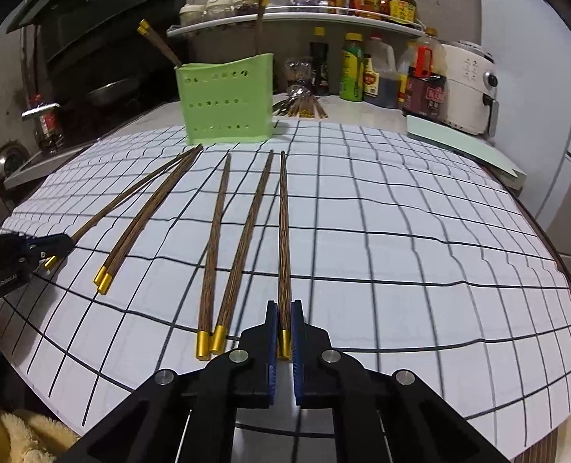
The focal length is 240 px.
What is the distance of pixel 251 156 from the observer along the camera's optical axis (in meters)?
0.292

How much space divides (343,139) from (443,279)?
27.6 cm

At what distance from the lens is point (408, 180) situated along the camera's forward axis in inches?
10.08

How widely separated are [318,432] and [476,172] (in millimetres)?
437

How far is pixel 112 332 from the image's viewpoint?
115 millimetres

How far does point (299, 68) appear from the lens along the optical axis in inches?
25.17

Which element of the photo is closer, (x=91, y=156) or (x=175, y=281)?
(x=175, y=281)

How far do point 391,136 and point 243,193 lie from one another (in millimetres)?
324

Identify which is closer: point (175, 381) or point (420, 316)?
point (175, 381)

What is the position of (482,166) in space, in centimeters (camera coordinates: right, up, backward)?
(38.7, 13.8, -34.3)

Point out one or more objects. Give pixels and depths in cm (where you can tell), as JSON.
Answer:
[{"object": "white air fryer", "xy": [471, 88]}, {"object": "green perforated holder", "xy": [227, 99], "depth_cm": 29.9}, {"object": "pale green board", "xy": [467, 150], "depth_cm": 37.0}, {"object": "yellow towel", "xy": [14, 443]}]

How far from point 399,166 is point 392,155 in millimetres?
35

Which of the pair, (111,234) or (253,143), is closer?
(111,234)

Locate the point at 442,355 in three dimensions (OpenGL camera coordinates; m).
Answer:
(0.092, -0.070, -0.105)

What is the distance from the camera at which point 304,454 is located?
0.073 m

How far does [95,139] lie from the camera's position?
49.0 centimetres

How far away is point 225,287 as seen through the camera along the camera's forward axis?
14.6 centimetres

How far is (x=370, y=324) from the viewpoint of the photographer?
125 mm
